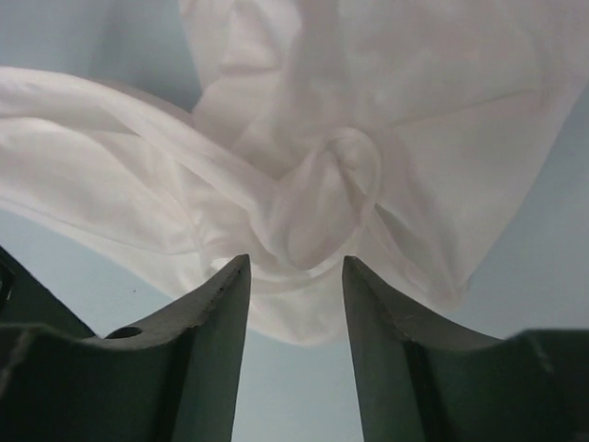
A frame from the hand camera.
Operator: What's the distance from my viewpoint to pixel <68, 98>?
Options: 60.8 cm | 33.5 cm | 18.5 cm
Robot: 18.5 cm
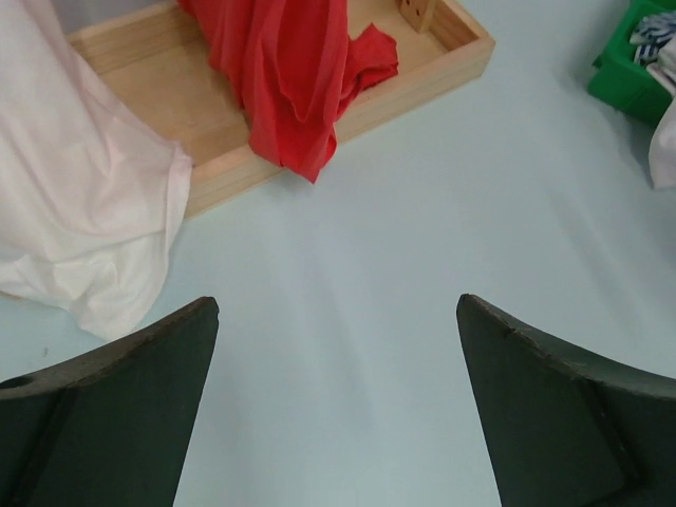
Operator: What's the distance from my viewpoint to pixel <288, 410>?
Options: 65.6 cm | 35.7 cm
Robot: 35.7 cm
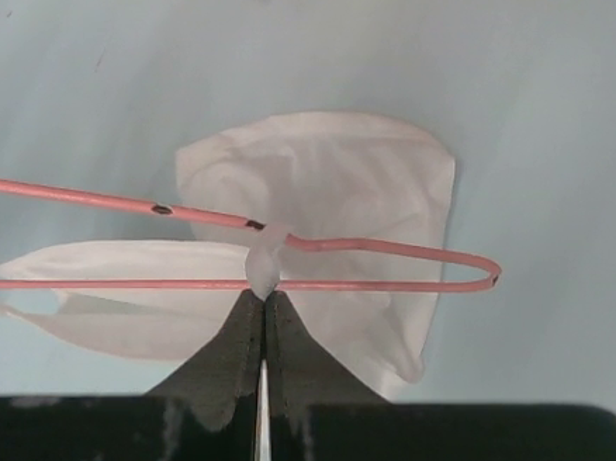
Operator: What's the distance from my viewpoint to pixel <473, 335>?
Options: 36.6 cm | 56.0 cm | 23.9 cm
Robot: 36.6 cm
